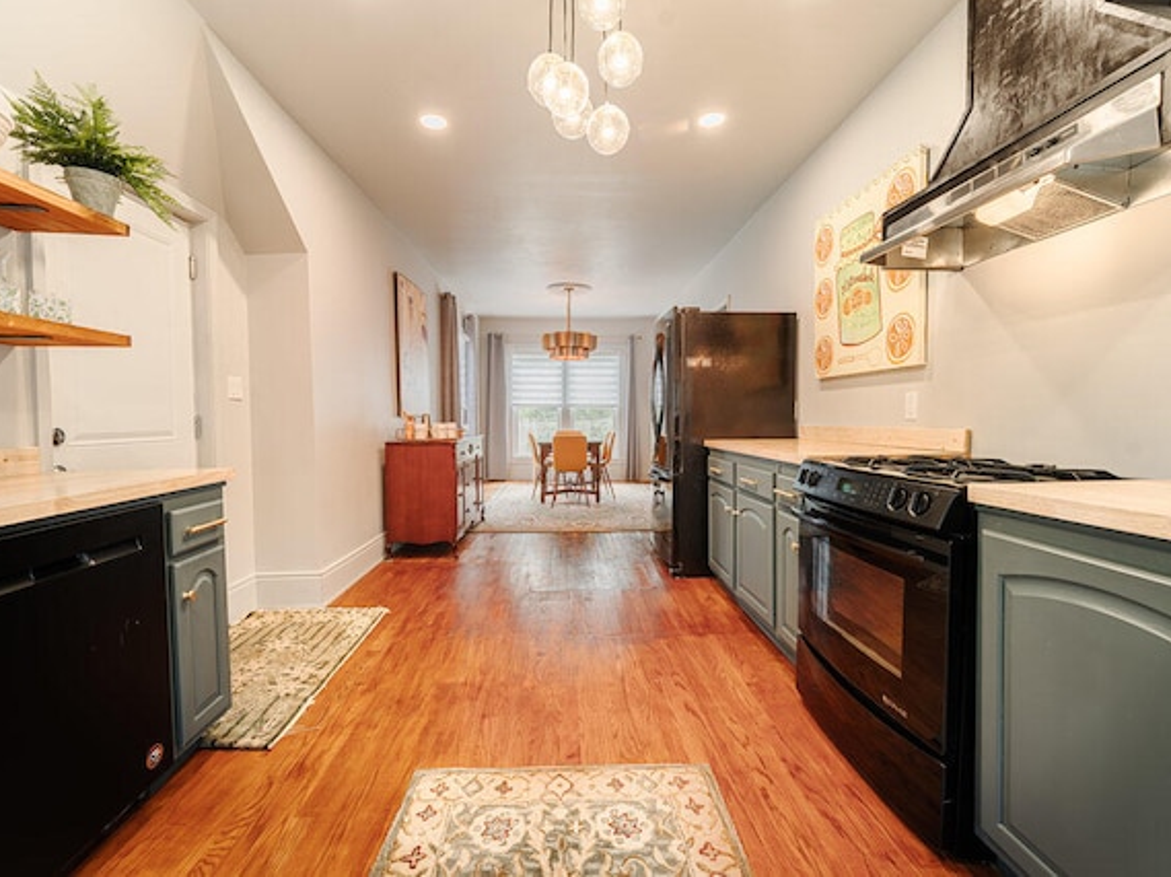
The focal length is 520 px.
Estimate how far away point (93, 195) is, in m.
1.583
